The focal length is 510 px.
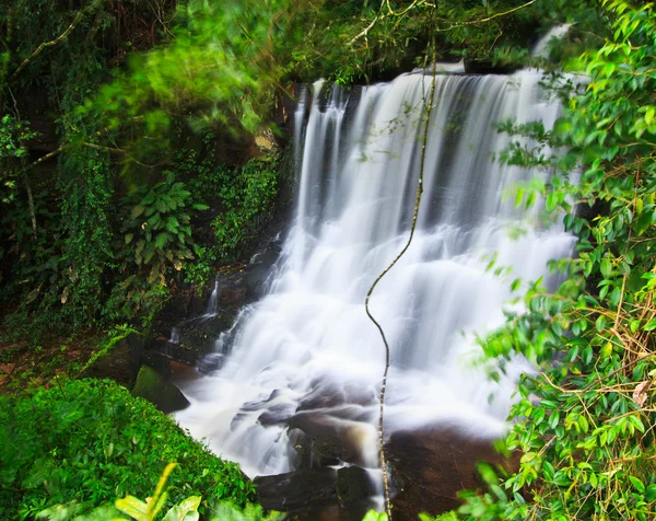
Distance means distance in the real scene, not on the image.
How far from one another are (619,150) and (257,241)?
772 cm

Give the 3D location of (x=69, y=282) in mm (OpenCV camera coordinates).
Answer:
(-4652, 403, 9086)

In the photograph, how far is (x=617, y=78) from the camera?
7.66 feet

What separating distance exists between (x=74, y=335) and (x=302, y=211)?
4.65 meters

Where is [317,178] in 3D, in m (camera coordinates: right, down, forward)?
(-0.20, -1.54, 9.55)

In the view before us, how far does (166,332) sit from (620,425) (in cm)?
733

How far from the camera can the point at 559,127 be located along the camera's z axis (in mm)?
2660

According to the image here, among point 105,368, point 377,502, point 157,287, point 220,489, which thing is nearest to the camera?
point 220,489

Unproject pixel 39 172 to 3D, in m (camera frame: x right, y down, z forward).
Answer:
(-5.44, -1.66, 9.54)

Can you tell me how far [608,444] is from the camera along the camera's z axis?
2281 mm

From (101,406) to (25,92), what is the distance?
294 inches

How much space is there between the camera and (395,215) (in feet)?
28.0

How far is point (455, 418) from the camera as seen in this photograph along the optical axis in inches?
231

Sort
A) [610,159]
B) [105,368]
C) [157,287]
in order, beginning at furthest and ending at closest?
[157,287] > [105,368] > [610,159]

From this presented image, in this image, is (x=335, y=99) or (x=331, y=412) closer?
(x=331, y=412)

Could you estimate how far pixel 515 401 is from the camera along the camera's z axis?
5.57 m

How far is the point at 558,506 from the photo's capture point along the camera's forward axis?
235 cm

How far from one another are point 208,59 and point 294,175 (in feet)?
18.6

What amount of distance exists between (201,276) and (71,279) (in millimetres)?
2257

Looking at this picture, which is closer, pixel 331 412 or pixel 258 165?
pixel 331 412

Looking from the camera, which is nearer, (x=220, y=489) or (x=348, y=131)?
(x=220, y=489)

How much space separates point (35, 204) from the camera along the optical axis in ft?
30.2

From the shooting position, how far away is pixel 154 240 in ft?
30.0
